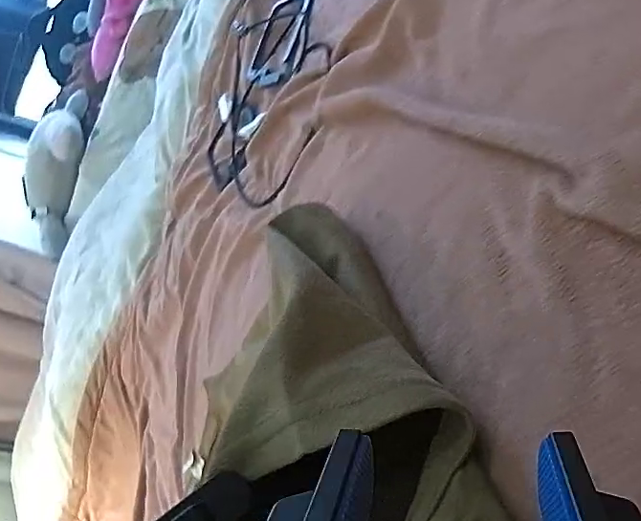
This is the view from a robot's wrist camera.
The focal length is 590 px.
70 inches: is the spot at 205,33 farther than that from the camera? no
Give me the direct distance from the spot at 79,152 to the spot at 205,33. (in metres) 0.89 metres
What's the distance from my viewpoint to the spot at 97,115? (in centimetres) 155 centimetres
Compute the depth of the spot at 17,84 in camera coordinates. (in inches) 64 inches
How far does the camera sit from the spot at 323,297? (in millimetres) 218 millimetres
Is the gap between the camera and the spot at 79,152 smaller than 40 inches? no
